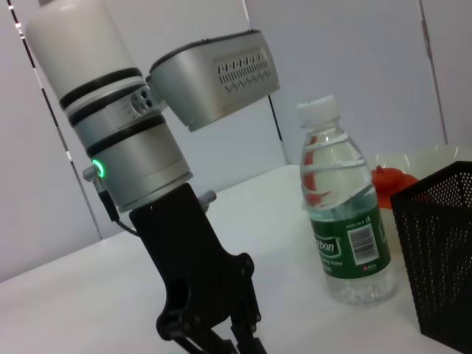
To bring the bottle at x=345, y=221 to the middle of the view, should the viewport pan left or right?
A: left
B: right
B: right
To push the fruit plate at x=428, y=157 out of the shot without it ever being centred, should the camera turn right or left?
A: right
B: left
B: left
